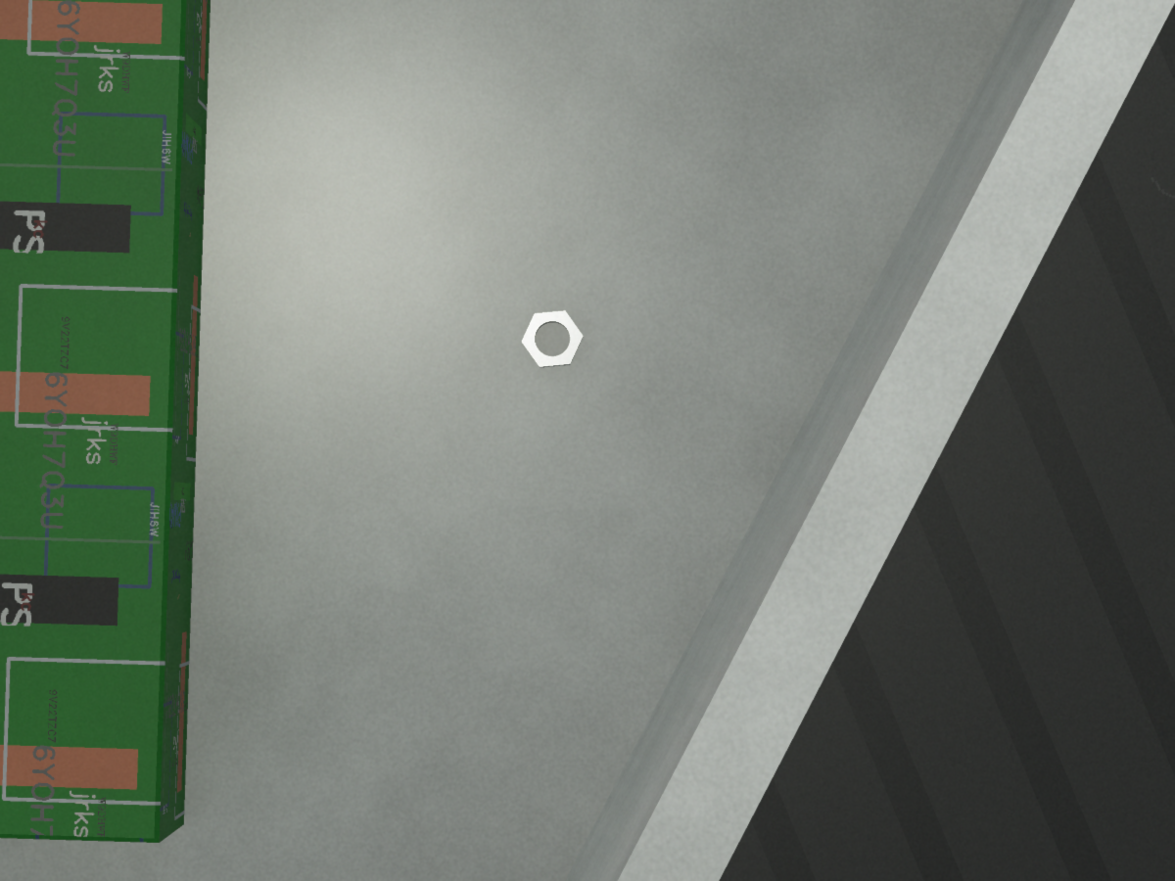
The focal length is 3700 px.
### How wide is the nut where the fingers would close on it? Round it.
approximately 1cm

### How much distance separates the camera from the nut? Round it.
approximately 67cm

